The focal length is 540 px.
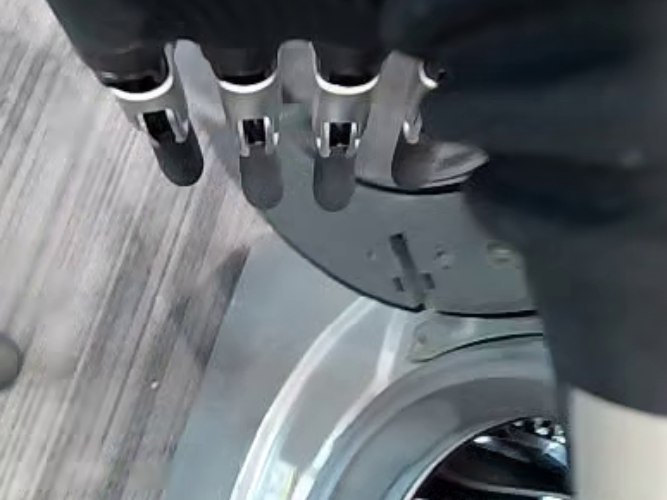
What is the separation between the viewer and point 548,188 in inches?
2.42

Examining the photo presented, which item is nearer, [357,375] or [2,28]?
[357,375]

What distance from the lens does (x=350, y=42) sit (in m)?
0.09

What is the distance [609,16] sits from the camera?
49 millimetres

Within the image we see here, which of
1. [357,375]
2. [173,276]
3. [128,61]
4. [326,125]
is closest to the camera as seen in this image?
[128,61]

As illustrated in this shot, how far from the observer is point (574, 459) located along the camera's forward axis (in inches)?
3.10

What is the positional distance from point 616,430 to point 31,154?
0.56m

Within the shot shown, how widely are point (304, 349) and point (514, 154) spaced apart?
1.210 ft

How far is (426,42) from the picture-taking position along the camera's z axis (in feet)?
0.21

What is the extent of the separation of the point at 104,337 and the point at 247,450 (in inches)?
8.54

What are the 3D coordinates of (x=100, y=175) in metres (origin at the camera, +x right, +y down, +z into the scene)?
(-0.238, -0.076, 0.543)

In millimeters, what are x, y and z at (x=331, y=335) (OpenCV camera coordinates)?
(-2, 64, 398)

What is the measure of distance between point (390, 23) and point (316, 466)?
362 mm

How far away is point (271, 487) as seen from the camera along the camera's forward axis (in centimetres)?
38.8

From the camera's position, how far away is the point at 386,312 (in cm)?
38.2

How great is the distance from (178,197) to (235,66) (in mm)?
477

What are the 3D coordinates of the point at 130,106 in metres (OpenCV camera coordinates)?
(-0.051, -0.036, 0.134)

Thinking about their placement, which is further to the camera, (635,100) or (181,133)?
(181,133)

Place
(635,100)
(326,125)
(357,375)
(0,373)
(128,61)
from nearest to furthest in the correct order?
(635,100) → (128,61) → (326,125) → (357,375) → (0,373)

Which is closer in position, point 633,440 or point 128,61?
point 633,440

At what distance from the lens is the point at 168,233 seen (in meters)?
0.57

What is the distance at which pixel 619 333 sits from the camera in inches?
2.42

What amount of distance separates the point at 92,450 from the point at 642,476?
56.6 centimetres
